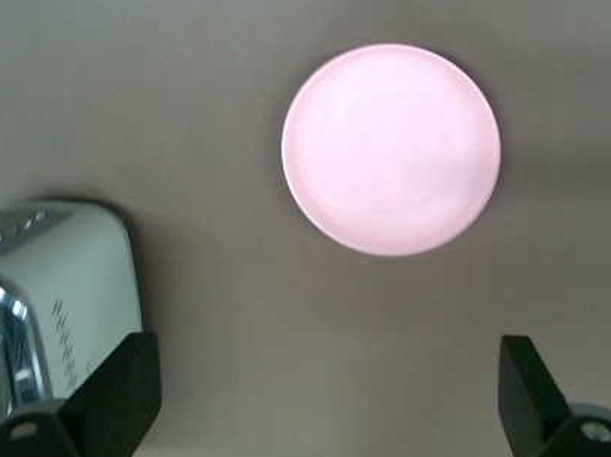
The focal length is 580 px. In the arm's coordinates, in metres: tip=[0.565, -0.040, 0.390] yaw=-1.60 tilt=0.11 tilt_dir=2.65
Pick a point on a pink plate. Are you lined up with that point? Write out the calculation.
Pink plate: at (392, 137)
Spot straight below the gripper: (374, 142)
Gap right in the picture ≈ 0.018 m
Gap up in the picture ≈ 0.005 m
Picture right, in the arm's axes = (cos(yaw), sin(yaw)) = (cos(-1.60), sin(-1.60)) = (-0.029, -1.000)
Picture up, in the arm's axes = (-sin(yaw), cos(yaw)) = (1.000, -0.029)
Move = gap right × picture right + gap up × picture up = 0.018 × (-0.029, -1.000) + 0.005 × (1.000, -0.029) = (0.004, -0.018) m
New position = tip + move = (0.565, -0.040) + (0.004, -0.018) = (0.569, -0.058) m
Length of the move = √(0.004² + (-0.018)²) = 0.018 m
Lined up (within 0.02 m)? 0.018 < 0.02, so yes
